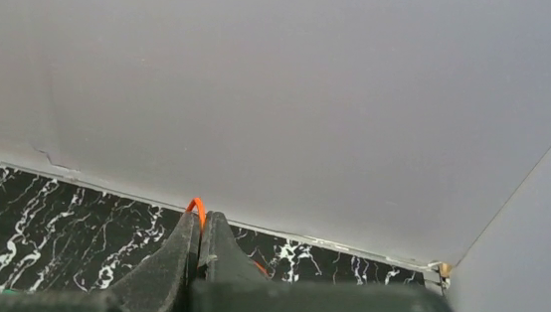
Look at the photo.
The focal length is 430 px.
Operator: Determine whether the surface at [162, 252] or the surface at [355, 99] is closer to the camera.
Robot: the surface at [162, 252]
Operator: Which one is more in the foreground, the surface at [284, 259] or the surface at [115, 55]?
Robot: the surface at [115, 55]
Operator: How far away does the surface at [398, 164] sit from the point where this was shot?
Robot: 72.3cm
